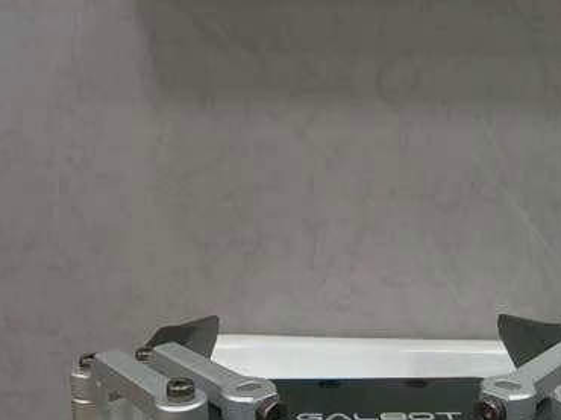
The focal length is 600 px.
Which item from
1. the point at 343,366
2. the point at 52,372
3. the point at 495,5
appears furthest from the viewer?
the point at 52,372

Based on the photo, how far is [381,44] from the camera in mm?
553

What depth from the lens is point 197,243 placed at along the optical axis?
0.608m

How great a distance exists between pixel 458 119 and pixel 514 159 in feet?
0.232

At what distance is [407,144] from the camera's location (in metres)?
0.574

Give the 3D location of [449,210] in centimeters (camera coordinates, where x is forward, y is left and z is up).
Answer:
(58.8, -17.0, 0.0)

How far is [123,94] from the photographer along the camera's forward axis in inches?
22.75

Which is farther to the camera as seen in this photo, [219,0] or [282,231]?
[282,231]

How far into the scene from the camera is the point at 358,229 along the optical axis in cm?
59.7

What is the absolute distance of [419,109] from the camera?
566mm

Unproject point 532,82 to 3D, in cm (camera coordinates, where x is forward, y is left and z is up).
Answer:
(55.5, -24.4, 12.3)

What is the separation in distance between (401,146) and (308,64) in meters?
0.119

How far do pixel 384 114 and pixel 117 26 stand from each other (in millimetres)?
264

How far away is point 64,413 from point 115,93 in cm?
34.8

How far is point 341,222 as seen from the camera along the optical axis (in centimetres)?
59.6

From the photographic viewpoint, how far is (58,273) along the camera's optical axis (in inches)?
24.55

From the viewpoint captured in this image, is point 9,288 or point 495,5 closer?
point 495,5

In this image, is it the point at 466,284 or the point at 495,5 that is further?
the point at 466,284

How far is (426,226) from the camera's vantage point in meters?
0.593

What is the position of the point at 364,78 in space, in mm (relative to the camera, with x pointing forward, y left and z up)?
(562, -81, 126)

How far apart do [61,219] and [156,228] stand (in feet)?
0.311

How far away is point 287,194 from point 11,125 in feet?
0.898

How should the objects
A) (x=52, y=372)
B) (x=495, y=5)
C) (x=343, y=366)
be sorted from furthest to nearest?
(x=52, y=372)
(x=343, y=366)
(x=495, y=5)
